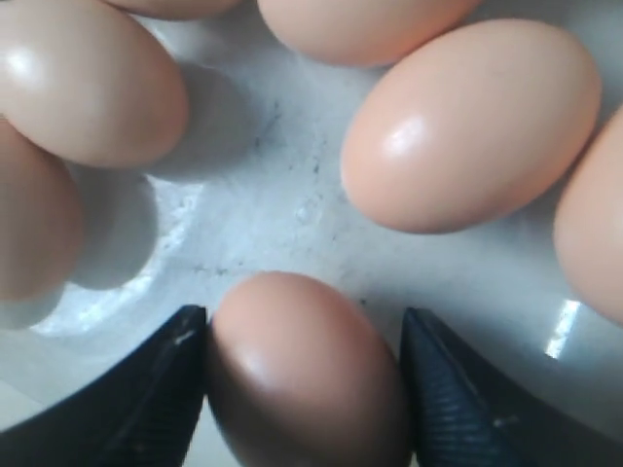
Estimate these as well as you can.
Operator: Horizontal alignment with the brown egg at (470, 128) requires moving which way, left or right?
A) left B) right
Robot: B) right
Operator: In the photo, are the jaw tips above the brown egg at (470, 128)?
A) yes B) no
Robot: B) no
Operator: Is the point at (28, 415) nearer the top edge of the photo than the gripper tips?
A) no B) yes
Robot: A) no
